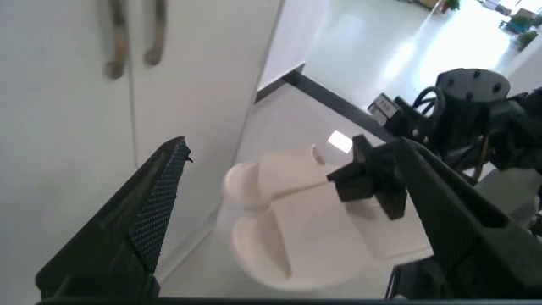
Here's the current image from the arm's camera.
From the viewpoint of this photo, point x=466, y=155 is 301 millimetres away.
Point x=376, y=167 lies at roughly 315 millimetres from the camera.
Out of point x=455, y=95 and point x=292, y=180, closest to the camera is point x=455, y=95.
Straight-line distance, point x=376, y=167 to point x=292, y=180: 101 millimetres.
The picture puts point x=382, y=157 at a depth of 318 millimetres.
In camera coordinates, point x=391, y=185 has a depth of 309 millimetres.
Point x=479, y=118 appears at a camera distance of 274 millimetres.
